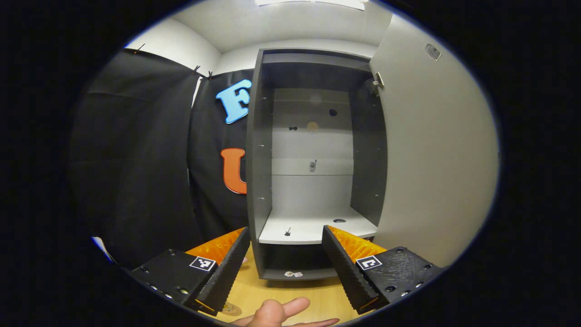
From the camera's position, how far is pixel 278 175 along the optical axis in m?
0.553

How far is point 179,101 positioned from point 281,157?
2.593ft

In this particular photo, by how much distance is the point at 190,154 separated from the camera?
758 millimetres

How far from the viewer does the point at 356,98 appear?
47.2 centimetres

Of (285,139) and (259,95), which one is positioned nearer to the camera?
(259,95)

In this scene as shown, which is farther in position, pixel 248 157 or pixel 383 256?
pixel 248 157

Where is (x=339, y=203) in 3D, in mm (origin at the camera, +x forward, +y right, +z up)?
(547, 204, -178)

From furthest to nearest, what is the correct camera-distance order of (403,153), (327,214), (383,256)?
(327,214) → (403,153) → (383,256)

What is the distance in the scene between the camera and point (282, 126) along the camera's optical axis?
0.553m

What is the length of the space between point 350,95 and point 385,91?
0.289 metres

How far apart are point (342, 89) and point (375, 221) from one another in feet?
1.928

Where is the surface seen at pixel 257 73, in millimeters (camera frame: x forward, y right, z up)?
(276, -80, 253)

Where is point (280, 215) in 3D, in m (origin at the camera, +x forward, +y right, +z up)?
(0.475, -0.033, -0.201)

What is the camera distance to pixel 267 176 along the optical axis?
1.460 feet

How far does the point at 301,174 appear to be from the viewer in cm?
54.9

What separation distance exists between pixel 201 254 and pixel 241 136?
76.5cm

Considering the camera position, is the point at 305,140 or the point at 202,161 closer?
the point at 305,140

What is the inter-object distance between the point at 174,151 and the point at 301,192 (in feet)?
2.485

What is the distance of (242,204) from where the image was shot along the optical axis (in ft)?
2.415

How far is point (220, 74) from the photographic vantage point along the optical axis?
0.785 meters

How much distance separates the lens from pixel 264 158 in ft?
1.357

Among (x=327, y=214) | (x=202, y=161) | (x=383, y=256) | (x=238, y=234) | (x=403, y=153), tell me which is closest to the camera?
(x=383, y=256)

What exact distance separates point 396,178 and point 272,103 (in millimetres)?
509
